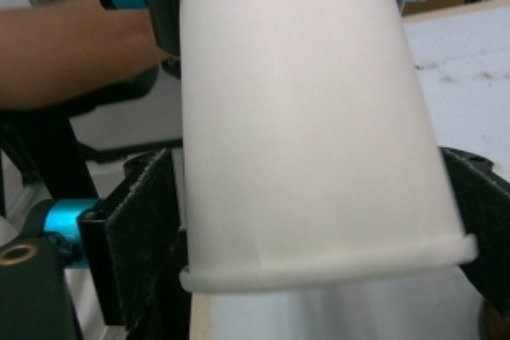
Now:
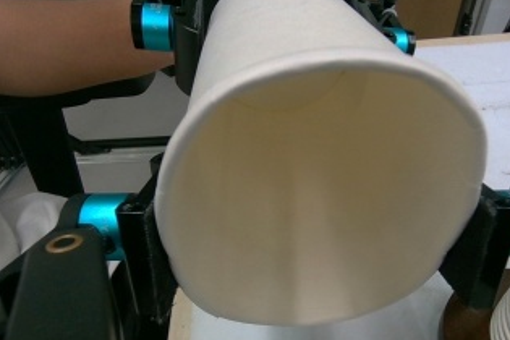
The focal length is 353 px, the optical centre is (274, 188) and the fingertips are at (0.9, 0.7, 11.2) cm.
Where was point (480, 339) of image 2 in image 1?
out of view
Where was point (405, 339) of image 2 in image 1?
[442, 334]
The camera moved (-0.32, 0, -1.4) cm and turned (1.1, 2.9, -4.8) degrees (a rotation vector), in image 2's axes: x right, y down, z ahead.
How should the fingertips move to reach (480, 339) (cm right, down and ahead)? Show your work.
Match in image 1: out of view, so can't triangulate
Depth ≈ 17.5 cm
Right of the camera = (x − centre x) × depth / focal length = (480 − 274) × 17.5 / 353 = 10.2 cm
Down from the camera = (y − centre y) × depth / focal length = (339 − 188) × 17.5 / 353 = 7.5 cm
Offset = (right, down, depth) − fingertips = (10.2, 7.5, 17.5) − (0.9, 0.7, 11.2) = (9.3, 6.8, 6.3) cm
Between the fingers? no
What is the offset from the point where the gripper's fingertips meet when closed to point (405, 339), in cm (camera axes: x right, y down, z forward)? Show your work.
Match in image 1: (442, 334)
Lens distortion: small, but the shift is too small to rely on once the turn is undone
Depth ≈ 19.0 cm
Right of the camera = (x − centre x) × depth / focal length = (405 − 274) × 19.0 / 353 = 7.1 cm
Down from the camera = (y − centre y) × depth / focal length = (339 − 188) × 19.0 / 353 = 8.1 cm
Offset = (right, down, depth) − fingertips = (7.1, 8.1, 19.0) − (0.9, 0.7, 11.2) = (6.2, 7.4, 7.8) cm
Between the fingers? no
